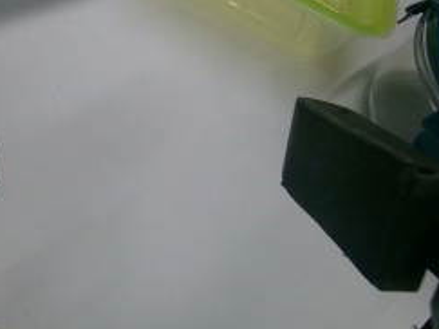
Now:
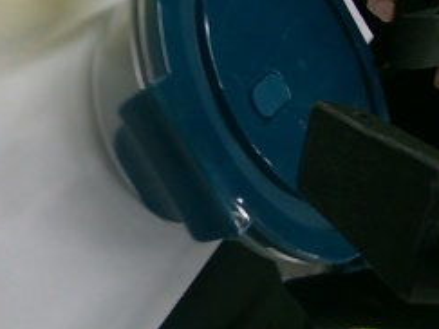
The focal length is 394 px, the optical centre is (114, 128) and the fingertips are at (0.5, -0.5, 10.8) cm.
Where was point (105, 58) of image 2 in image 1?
[375, 98]
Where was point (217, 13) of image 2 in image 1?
out of view
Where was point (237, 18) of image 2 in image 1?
out of view
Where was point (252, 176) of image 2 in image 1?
out of view
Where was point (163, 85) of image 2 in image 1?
out of view
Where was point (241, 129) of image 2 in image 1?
out of view
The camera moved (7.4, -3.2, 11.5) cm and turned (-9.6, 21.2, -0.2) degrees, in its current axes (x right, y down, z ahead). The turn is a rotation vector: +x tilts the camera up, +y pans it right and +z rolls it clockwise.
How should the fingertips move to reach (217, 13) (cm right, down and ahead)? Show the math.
In image 1: out of view, so can't triangulate
Depth by eye ≈ 14.0 cm
Right of the camera = (x - centre x) · depth / focal length = (217 - 114) · 14.0 / 394 = 3.7 cm
Down from the camera = (y - centre y) · depth / focal length = (13 - 128) · 14.0 / 394 = -4.1 cm
From the fingertips = (right, down, depth) - fingertips = (3.7, -4.1, 14.0) - (0.5, -0.5, 10.8) = (3.2, -3.6, 3.2) cm
Between the fingers? no
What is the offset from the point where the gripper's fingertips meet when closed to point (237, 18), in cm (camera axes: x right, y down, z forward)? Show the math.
In image 1: out of view, so can't triangulate
Depth by eye ≈ 14.6 cm
Right of the camera = (x - centre x) · depth / focal length = (237 - 114) · 14.6 / 394 = 4.6 cm
Down from the camera = (y - centre y) · depth / focal length = (18 - 128) · 14.6 / 394 = -4.1 cm
From the fingertips = (right, down, depth) - fingertips = (4.6, -4.1, 14.6) - (0.5, -0.5, 10.8) = (4.1, -3.6, 3.8) cm
Between the fingers? no
